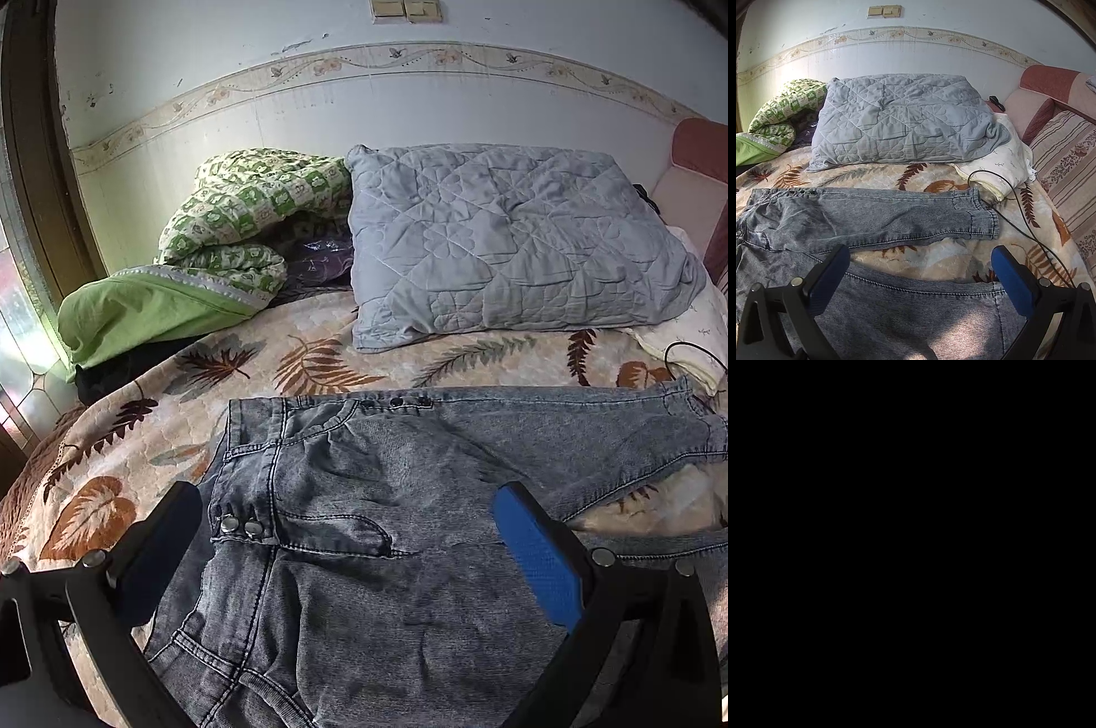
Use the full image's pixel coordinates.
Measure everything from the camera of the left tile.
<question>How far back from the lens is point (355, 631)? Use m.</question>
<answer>0.185 m</answer>
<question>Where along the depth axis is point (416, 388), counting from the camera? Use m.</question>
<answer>0.437 m</answer>
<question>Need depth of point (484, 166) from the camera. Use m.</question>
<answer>0.504 m</answer>
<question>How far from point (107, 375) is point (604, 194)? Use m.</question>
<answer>0.915 m</answer>
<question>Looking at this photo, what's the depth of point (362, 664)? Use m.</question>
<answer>0.163 m</answer>
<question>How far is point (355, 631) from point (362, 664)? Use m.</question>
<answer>0.026 m</answer>
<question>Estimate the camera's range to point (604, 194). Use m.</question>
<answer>0.455 m</answer>
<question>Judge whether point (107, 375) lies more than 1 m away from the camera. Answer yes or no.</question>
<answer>no</answer>
